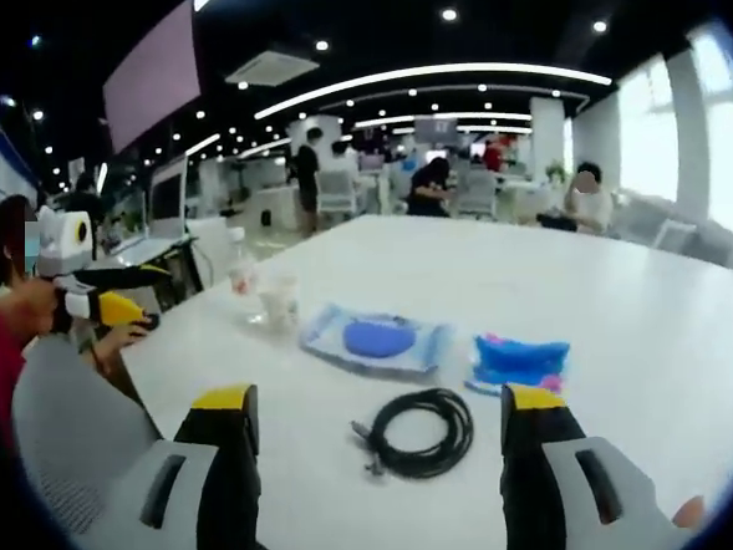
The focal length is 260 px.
Which is the far one, the bottle at (240, 279) or the blue pouch at (518, 361)?
Answer:
bottle
Which is the far one, point (441, 219) or the packet at (377, 339)?
Answer:
point (441, 219)
Which is the far one, point (320, 357) or point (253, 274)?
Answer:
point (253, 274)
Which is the far one, point (359, 365) or point (322, 117)?
Answer:
point (322, 117)
Which is the far one, point (325, 59) or point (355, 461)?
Answer:
point (325, 59)
